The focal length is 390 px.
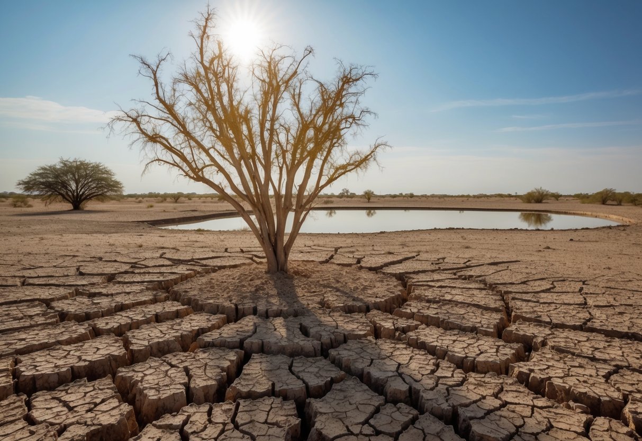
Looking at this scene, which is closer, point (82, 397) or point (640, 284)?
point (82, 397)

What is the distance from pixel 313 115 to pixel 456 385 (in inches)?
162

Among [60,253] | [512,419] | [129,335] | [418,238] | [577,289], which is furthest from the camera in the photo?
[418,238]

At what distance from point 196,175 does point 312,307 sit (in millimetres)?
2572

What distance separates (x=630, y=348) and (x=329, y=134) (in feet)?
13.4

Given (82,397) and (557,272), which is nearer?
(82,397)

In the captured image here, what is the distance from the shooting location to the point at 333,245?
8.80m

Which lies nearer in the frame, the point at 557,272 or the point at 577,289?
the point at 577,289

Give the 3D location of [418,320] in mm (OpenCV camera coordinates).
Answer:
(966, 984, 3863)

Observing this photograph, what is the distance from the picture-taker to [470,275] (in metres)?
5.50

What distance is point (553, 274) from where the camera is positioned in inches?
220

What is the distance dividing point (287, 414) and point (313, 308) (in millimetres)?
1838

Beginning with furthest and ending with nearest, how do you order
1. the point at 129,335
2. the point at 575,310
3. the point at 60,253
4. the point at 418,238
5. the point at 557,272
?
the point at 418,238 > the point at 60,253 > the point at 557,272 > the point at 575,310 > the point at 129,335

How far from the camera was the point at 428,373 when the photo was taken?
2.77 m

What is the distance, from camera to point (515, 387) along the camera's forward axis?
2615 millimetres

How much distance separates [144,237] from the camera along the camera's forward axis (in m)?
10.3

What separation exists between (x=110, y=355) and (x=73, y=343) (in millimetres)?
559

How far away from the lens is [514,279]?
532 centimetres

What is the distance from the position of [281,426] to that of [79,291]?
3.47m

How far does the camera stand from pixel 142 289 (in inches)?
183

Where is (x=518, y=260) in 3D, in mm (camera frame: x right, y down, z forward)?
(3409, 688, 6746)

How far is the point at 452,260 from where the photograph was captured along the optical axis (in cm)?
669

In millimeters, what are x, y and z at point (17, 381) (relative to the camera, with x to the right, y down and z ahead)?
(-2013, 1066, 2600)
